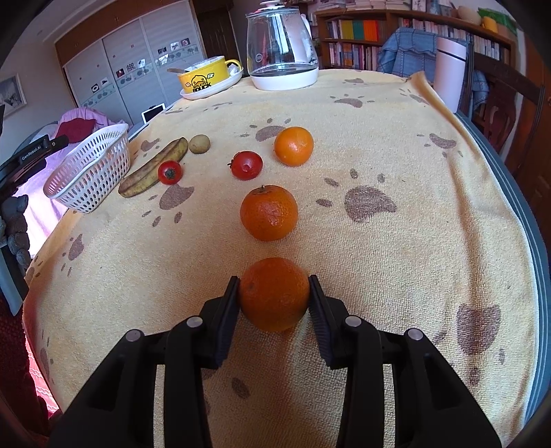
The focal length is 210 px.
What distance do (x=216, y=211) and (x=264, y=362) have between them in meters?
0.129

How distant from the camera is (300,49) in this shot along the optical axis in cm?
30.6

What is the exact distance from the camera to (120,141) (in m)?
0.224

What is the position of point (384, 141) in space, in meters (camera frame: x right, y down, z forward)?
(0.130, -0.100, 0.209)

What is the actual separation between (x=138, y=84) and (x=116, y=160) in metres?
3.667

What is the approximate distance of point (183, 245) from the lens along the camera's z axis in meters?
0.165

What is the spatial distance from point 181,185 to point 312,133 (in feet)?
0.544

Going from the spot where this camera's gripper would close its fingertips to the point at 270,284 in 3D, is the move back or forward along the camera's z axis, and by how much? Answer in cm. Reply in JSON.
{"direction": "back", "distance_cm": 3.5}

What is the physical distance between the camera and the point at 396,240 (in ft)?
0.446

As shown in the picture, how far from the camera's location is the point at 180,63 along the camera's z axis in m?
2.430

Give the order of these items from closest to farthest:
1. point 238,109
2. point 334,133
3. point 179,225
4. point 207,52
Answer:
point 179,225, point 334,133, point 238,109, point 207,52

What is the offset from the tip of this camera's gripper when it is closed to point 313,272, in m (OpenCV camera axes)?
(0.025, -0.007, 0.005)

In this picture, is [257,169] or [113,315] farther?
[257,169]

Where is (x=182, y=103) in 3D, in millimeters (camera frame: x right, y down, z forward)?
(-238, -323, 452)

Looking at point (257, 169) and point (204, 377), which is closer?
point (204, 377)

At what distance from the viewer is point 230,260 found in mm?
149

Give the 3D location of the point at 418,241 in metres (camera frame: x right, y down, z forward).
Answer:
(0.108, 0.010, 0.131)

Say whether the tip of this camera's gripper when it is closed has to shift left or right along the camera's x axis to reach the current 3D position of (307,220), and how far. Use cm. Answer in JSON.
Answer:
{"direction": "right", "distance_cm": 2.4}

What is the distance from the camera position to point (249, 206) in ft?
0.456

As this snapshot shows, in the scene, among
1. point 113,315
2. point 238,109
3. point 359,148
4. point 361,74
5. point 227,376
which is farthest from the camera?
point 361,74

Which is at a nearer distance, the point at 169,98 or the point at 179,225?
the point at 179,225

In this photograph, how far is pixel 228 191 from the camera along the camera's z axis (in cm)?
19.6

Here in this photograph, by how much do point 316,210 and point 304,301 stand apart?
0.285 feet

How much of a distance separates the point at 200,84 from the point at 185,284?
494 mm

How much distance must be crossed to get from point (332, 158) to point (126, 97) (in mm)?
3925

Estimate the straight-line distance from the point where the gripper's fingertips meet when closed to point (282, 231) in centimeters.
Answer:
3.5

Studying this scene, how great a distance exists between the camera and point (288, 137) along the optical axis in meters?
0.184
